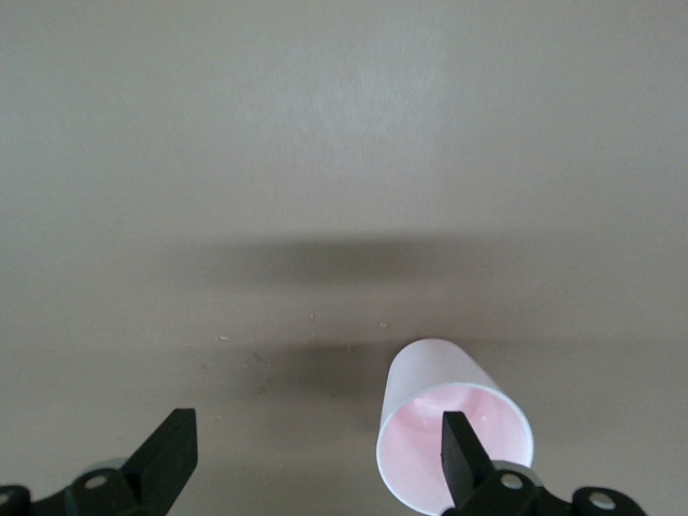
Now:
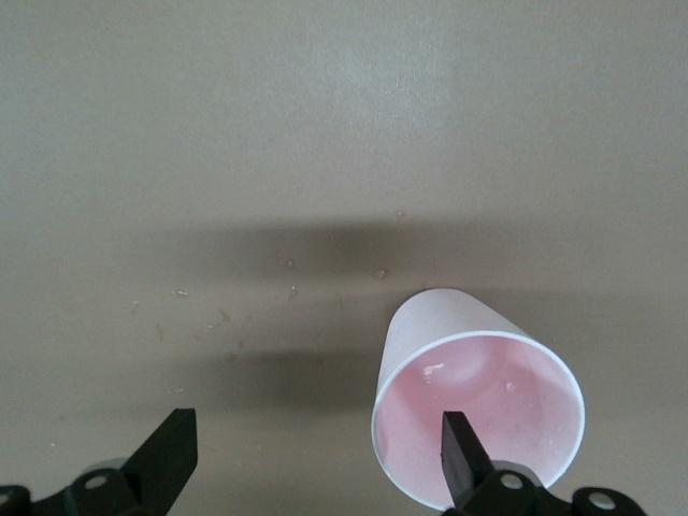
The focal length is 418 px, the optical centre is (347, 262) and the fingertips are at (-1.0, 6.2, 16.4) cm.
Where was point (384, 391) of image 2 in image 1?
[387, 423]
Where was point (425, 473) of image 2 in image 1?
[419, 487]
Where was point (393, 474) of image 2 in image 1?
[393, 487]
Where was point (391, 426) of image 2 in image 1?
[393, 450]
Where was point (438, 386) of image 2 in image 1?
[430, 421]
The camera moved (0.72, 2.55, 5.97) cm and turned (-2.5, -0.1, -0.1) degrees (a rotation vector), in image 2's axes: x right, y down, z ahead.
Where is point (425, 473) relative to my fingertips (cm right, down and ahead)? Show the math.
Same point in image 1: (419, 487)
Lens distortion: small
Corrected for the turn = (419, 487) rotated by (2.5, 0.1, 0.1) degrees = (418, 464)
Shift in y = 464 - 473 = -9 px, too small to triangulate
Depth ≈ 17.7 cm
Right of the camera = (x - centre x) · depth / focal length = (425 - 347) · 17.7 / 418 = 3.3 cm
Down from the camera = (y - centre y) · depth / focal length = (473 - 262) · 17.7 / 418 = 8.9 cm
From the fingertips = (right, down, depth) - fingertips = (3.3, 8.9, 17.7) - (-1.0, 6.2, 16.4) = (4.3, 2.7, 1.3) cm
If I closed now, would that point be between the fingertips? no
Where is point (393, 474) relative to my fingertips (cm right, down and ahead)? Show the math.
Same point in image 1: (393, 487)
Lens distortion: small, but the point shifts too little to triangulate reliably
Depth ≈ 16.1 cm
Right of the camera = (x - centre x) · depth / focal length = (393 - 347) · 16.1 / 418 = 1.8 cm
Down from the camera = (y - centre y) · depth / focal length = (474 - 262) · 16.1 / 418 = 8.2 cm
From the fingertips = (right, down, depth) - fingertips = (1.8, 8.2, 16.1) - (-1.0, 6.2, 16.4) = (2.8, 2.0, -0.3) cm
If I closed now, would that point be between the fingertips? no
